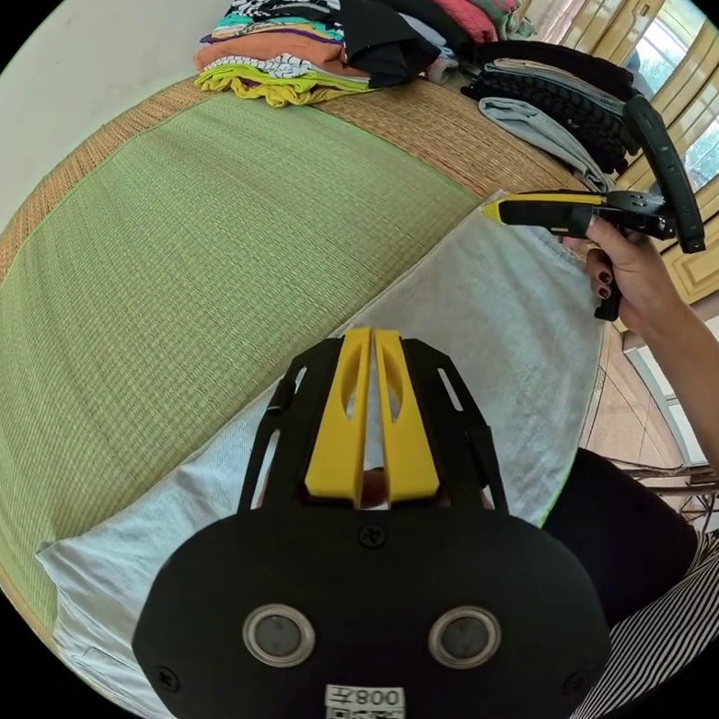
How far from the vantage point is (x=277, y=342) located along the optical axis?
23.7 cm

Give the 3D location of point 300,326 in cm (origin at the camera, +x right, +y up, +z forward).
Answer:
(-5.7, 3.1, 24.3)

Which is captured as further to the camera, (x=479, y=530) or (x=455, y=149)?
(x=455, y=149)

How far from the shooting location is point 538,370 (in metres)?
0.251

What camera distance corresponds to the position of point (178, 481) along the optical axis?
18.1 cm

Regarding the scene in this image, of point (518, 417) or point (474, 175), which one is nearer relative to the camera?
point (518, 417)

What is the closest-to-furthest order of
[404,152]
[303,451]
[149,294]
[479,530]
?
[479,530]
[303,451]
[149,294]
[404,152]

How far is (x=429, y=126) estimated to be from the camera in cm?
36.2

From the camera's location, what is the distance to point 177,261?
9.49 inches

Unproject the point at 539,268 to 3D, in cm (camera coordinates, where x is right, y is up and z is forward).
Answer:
(24.6, 12.1, 28.5)

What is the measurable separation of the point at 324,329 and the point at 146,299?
0.686 feet

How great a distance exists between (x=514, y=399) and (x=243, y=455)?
0.861ft

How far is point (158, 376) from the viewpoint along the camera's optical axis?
0.706 ft

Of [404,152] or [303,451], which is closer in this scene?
[303,451]

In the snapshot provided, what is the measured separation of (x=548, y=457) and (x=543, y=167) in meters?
0.607

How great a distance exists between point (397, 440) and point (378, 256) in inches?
9.44

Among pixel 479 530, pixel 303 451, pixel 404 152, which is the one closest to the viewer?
pixel 479 530

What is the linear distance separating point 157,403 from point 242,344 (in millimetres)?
108

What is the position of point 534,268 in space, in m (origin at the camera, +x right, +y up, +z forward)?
(0.234, 0.119, 0.284)

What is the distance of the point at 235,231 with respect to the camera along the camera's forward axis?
0.257 metres

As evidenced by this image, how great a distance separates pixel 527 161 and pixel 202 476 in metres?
0.754

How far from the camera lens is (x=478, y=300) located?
0.265m

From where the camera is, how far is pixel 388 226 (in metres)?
0.283
